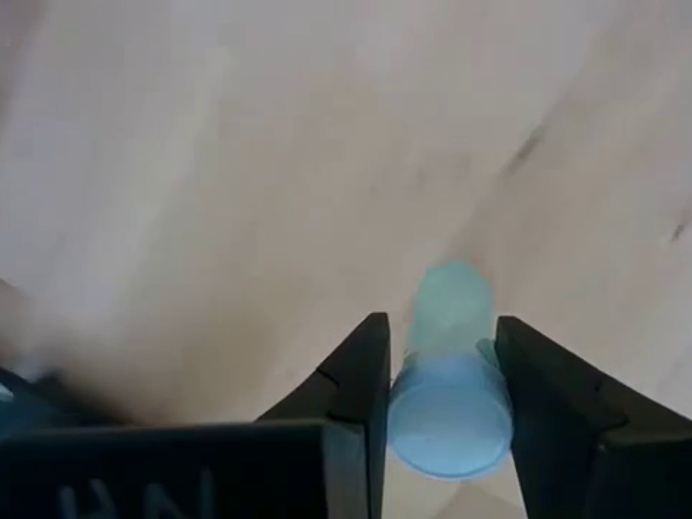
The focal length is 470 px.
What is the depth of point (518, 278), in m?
0.248
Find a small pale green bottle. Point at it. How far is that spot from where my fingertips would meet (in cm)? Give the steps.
Where the fingertips would meet: pixel (449, 345), depth ≈ 11.0 cm
Small pale green bottle: pixel (444, 389), depth ≈ 8.5 cm
Forward = object depth - fingertip depth = 8.5 - 11.0 = -2.5 cm
Right of the fingertips ≈ -0.3 cm
Down from the fingertips ≈ 0.4 cm
Distance = √(forward² + right² + down²) = √((-2.5)² + (-0.3)² + 0.4²) = 2.5 cm
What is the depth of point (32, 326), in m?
0.282
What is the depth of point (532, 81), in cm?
22.1
